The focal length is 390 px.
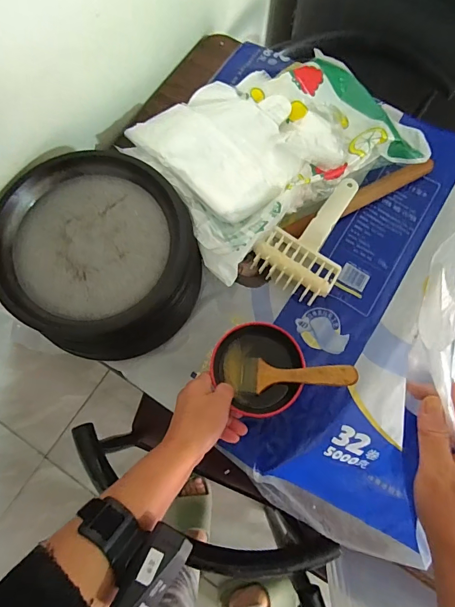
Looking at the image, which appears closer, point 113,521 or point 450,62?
point 113,521

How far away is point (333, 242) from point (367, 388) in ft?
0.726

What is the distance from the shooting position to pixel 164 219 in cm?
50.6

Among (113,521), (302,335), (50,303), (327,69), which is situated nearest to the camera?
(113,521)

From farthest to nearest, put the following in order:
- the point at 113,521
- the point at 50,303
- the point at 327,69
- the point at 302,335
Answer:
the point at 327,69 → the point at 302,335 → the point at 50,303 → the point at 113,521

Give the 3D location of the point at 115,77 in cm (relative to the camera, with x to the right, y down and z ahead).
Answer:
(-16.4, -33.1, 56.8)

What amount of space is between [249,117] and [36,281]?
38.0 centimetres

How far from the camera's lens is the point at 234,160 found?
0.533 metres

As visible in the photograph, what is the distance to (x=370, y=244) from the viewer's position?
1.972 ft

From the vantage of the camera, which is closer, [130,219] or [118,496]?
[118,496]

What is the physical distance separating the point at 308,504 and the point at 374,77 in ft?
2.643

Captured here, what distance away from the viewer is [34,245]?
0.501 m

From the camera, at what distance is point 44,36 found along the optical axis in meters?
0.439

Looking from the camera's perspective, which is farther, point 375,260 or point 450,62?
point 450,62

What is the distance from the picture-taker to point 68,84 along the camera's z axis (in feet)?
1.655

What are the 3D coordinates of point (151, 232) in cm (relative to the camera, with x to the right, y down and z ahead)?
(-9.8, -9.1, 49.9)

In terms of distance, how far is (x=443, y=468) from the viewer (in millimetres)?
283

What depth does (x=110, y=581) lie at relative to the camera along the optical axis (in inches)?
12.44

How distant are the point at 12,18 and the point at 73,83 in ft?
0.363

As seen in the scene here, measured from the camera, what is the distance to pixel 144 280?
0.485 meters

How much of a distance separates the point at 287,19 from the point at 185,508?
1334 mm

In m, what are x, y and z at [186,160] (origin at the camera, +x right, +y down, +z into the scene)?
(-0.056, -0.194, 0.527)

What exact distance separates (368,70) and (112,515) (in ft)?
2.917
